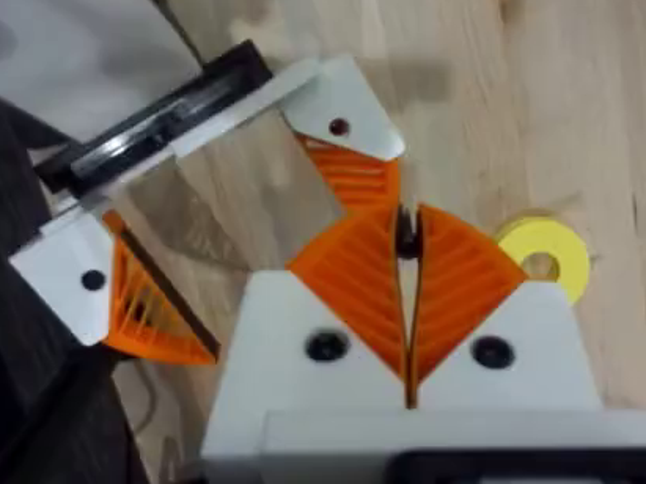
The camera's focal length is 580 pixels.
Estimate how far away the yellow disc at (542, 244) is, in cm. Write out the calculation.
Physical span ≈ 8.2 cm
Endpoints: (511, 221), (587, 278)
Span in pixels = sqrt((587 - 511)^2 + (278 - 221)^2) = 95 px
Distance = focal length * physical span / span in pixels = 580 * 8.2 / 95 = 50.1 cm
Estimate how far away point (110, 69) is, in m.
0.193
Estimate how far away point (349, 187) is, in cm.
27.5
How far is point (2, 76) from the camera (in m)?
0.165
